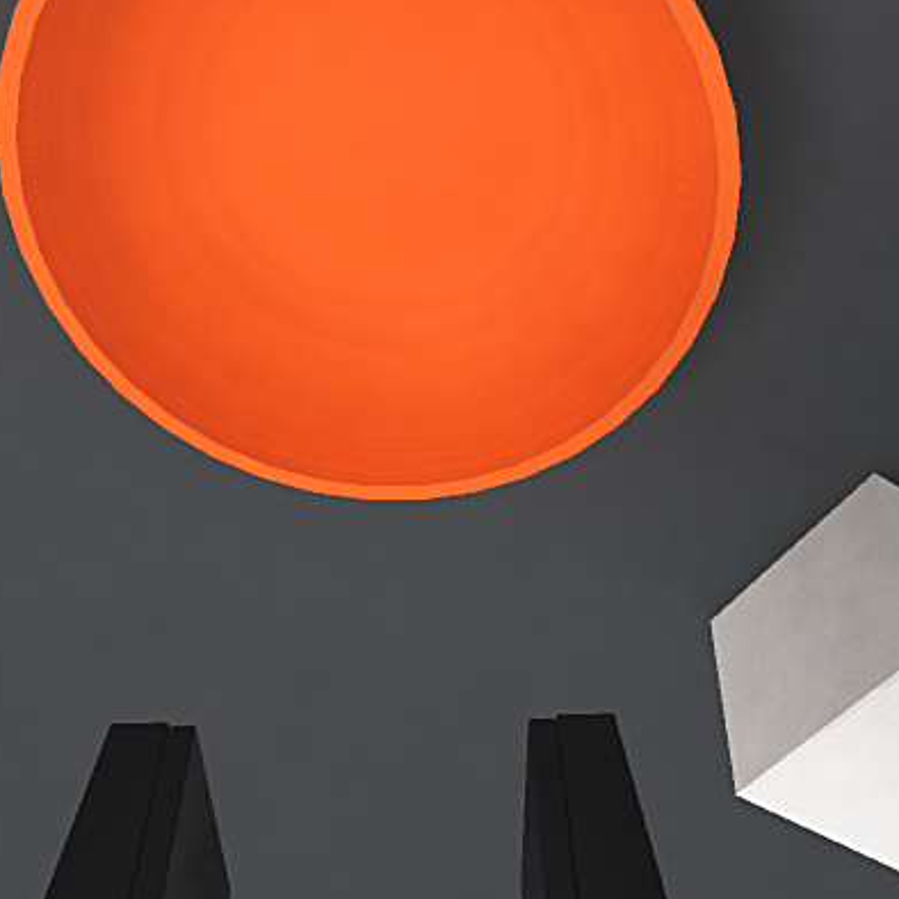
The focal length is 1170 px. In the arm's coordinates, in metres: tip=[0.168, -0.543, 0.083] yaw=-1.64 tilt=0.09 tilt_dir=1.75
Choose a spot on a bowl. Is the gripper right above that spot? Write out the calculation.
Bowl: at (370, 195)
Where the gripper would land: (456, 200)
Error right in the image ≈ -0.015 m
Error up in the image ≈ 0.001 m
Image right, in the arm's axes = (cos(yaw), sin(yaw)) = (cos(-1.64), sin(-1.64)) = (-0.069, -0.998)
Image up, in the arm's axes = (-sin(yaw), cos(yaw)) = (0.998, -0.069)
Move = error right · image right + error up · image up = -0.015 · (-0.069, -0.998) + 0.001 · (0.998, -0.069) = (0.002, 0.015) m
Goal = tip + move = (0.168, -0.543) + (0.002, 0.015) = (0.170, -0.528) m
Distance to move = √(0.002² + 0.015²) = 0.015 m
Lined up (within 0.02 m)? 0.015 < 0.02, so yes
